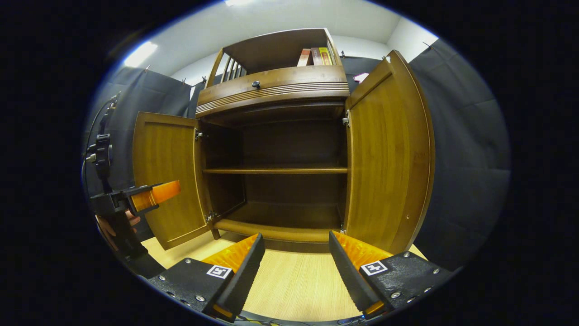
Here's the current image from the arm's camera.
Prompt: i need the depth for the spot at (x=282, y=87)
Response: 40.9cm

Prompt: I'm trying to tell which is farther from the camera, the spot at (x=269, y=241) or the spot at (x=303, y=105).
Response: the spot at (x=269, y=241)

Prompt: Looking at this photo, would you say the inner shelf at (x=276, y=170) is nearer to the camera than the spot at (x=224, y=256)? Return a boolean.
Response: false

